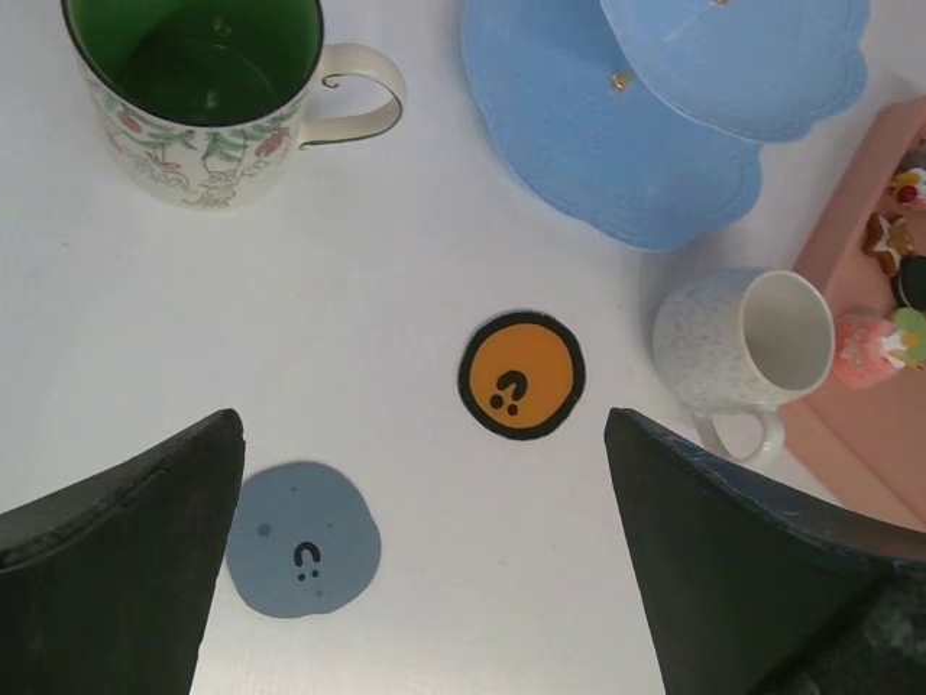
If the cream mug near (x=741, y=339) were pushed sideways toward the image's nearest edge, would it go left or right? right
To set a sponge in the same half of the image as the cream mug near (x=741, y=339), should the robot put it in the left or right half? right
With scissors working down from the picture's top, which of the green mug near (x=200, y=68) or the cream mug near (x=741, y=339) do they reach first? the green mug
